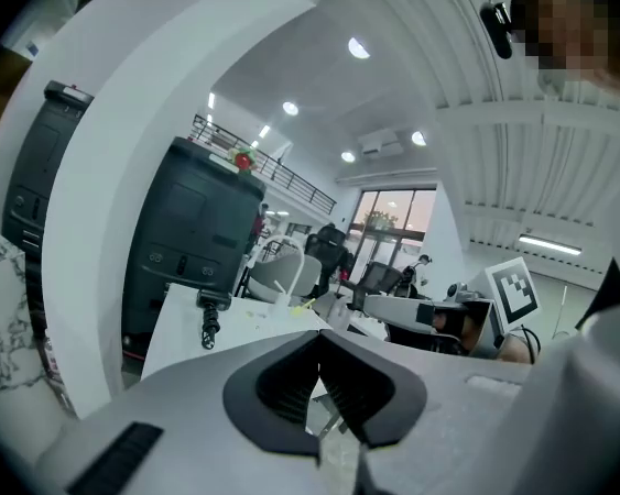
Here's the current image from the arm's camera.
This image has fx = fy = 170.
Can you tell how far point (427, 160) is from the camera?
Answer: ~428.4 centimetres
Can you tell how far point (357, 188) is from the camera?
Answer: ~709.6 centimetres
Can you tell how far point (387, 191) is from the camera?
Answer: ~616.5 centimetres
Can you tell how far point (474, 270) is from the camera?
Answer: ~311.9 centimetres
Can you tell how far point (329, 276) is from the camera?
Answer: ~203.7 centimetres
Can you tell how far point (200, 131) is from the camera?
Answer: ~433.0 centimetres
